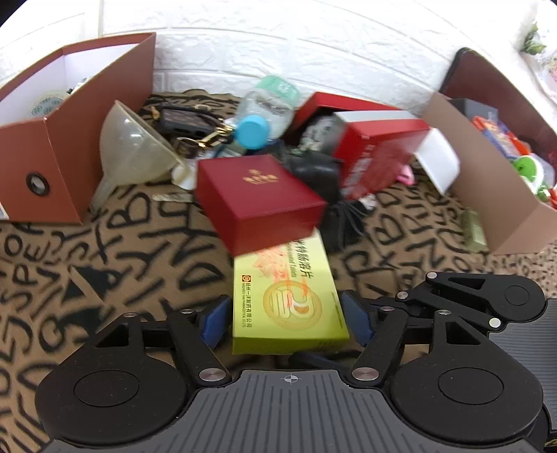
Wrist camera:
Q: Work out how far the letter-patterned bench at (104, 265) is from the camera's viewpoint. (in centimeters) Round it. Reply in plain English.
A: Around 16 centimetres.
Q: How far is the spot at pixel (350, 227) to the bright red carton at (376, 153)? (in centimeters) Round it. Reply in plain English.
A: ~7 centimetres
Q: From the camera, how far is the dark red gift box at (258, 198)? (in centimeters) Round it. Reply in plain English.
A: 16 centimetres.
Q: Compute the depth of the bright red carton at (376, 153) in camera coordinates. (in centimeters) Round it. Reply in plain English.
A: Maybe 20 centimetres.
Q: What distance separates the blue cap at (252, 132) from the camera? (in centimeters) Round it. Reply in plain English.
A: Looks like 22 centimetres.
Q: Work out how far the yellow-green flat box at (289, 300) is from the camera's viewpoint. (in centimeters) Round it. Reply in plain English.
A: Depth: 14 centimetres.
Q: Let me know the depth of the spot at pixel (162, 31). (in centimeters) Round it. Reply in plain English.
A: Roughly 27 centimetres from the viewpoint.
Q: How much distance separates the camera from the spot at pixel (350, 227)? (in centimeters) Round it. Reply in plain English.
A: I'd estimate 21 centimetres.
